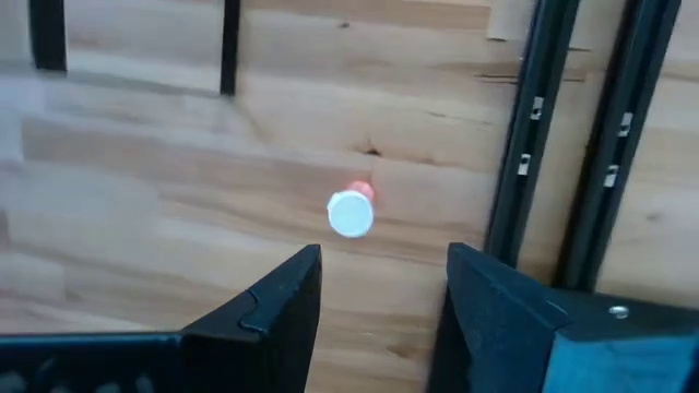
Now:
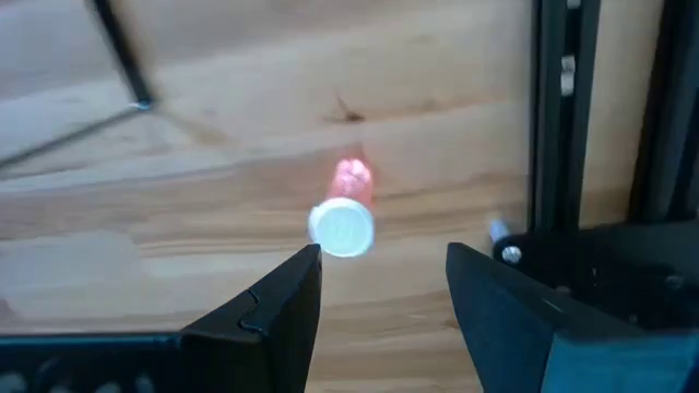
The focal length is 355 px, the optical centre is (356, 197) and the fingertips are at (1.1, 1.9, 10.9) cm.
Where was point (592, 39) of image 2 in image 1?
[542, 144]
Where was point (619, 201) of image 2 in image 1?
[545, 274]
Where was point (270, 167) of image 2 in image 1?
[299, 170]
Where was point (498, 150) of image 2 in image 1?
[468, 207]
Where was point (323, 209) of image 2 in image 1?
[342, 195]
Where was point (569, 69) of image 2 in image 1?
[525, 162]
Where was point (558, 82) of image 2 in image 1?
[517, 169]
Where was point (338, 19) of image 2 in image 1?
[384, 83]
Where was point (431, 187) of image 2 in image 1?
[413, 221]
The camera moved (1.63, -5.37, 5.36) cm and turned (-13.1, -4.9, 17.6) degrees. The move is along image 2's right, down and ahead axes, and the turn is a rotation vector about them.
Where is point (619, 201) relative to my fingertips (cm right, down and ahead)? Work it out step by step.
In image 1: (545, 274)
Lens distortion: small
Corrected for the turn = (545, 274) rotated by (13.1, 4.9, -17.6) degrees = (587, 127)
Shift in y = 127 - 201 = -74 px
Pixels from centre = 127 - 197 = -70 px
Depth = (focal length · move down - pixels from centre · move ahead) / shift = (355 · (-5.37) - (-70) · 5.36) / (-74) = (-1906.35 - (-375.2)) / (-74) = -1531.15 / (-74) = 20.7 cm
Right of the camera ≈ 15.5 cm
Down from the camera ≈ 0.2 cm
Offset = (right, down, depth) - fingertips = (15.5, 0.2, 20.7) - (1.1, 1.9, 10.9) = (14.4, -1.7, 9.8) cm
Between the fingers? no
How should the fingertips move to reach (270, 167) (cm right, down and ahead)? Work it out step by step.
In image 1: (299, 170)
Lens distortion: small
Corrected for the turn = (299, 170) rotated by (13.1, 4.9, -17.6) degrees = (310, 102)
Shift in y = 102 - 167 = -65 px
Pixels from centre = 102 - 197 = -95 px
Depth = (focal length · move down - pixels from centre · move ahead) / shift = (355 · (-5.37) - (-95) · 5.36) / (-65) = (-1906.35 - (-509.2)) / (-65) = -1397.15 / (-65) = 21.5 cm
Right of the camera = (x - centre x) · depth / focal length = (270 - 356) · 21.5 / 355 = -5.2 cm
Down from the camera = (y - centre y) · depth / focal length = (167 - 197) · 21.5 / 355 = -1.8 cm
Offset = (right, down, depth) - fingertips = (-5.2, -1.8, 21.5) - (1.1, 1.9, 10.9) = (-6.3, -3.7, 10.6) cm
Between the fingers? no
